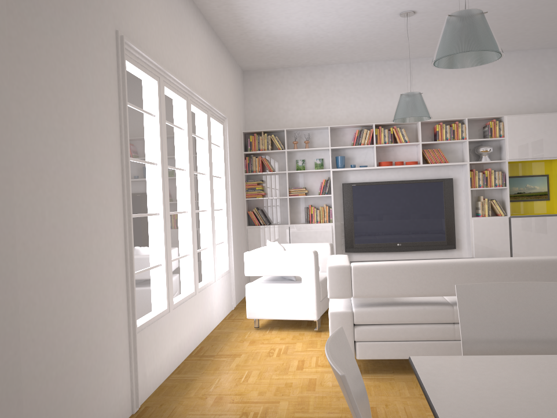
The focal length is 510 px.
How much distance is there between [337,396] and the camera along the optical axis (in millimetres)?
3545

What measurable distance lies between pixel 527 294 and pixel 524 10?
4.91 metres

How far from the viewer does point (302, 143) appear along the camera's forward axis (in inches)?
317

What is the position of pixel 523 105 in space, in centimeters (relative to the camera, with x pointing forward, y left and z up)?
(777, -372, 158)

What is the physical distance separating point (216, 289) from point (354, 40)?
12.4 feet

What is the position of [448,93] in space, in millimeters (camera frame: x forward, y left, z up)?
(7889, -2617, 1779)

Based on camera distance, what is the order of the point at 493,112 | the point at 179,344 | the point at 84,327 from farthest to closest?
1. the point at 493,112
2. the point at 179,344
3. the point at 84,327

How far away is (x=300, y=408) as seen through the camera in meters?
3.36

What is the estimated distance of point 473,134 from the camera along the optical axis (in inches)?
306

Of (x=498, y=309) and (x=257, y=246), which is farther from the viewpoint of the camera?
(x=257, y=246)

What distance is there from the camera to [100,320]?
118 inches

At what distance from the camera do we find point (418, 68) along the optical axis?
7938 mm

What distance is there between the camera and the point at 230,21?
598 cm

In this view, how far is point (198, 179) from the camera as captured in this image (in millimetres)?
5433

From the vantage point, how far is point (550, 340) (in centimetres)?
229

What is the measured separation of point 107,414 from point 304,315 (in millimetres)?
2613

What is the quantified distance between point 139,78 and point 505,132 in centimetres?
563

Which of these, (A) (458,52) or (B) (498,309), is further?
(A) (458,52)

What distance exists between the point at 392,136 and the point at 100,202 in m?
5.50

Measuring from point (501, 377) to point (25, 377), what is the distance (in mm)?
1945

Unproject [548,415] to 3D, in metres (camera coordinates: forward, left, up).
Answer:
(1.43, -0.75, -0.57)

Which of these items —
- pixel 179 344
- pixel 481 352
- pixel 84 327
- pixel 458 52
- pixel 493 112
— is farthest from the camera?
pixel 493 112

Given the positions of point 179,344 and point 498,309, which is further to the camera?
point 179,344
